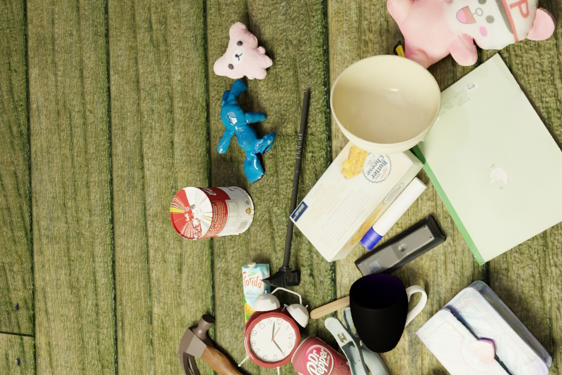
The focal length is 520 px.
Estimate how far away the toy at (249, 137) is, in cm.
89.6
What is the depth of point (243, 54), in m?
0.878
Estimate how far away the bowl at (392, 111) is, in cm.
73.7
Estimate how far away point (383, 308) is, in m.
0.746
